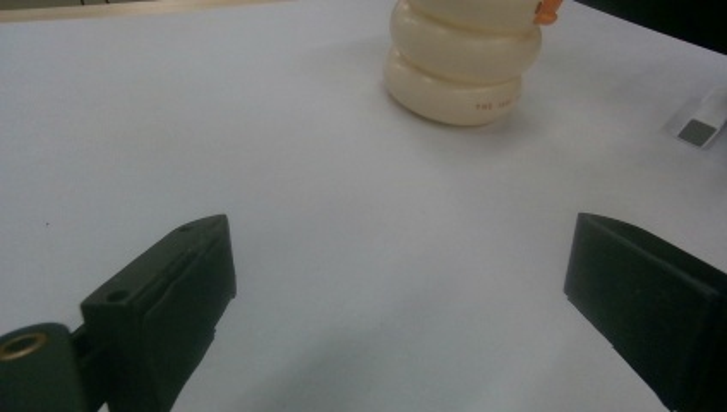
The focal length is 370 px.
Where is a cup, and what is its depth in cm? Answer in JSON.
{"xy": [463, 60], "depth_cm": 22.4}
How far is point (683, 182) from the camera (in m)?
0.251
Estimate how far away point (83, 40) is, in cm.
28.6
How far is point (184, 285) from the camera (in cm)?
6.8
